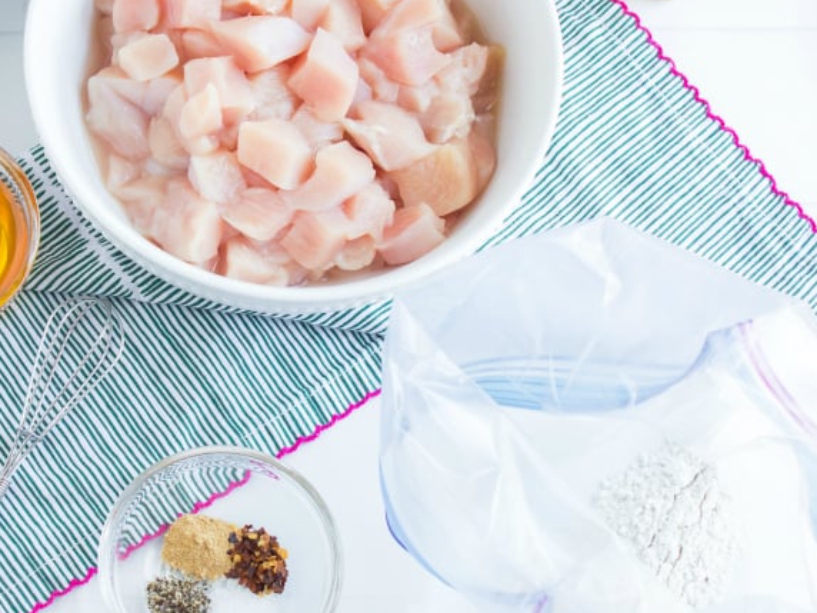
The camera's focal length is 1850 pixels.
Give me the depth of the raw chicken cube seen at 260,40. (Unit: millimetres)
Roughly 679 mm.

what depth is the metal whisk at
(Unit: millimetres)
Maybe 721 mm.

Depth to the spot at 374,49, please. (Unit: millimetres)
The spot at 374,49 sits about 696 mm away.

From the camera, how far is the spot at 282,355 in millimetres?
About 725 mm.

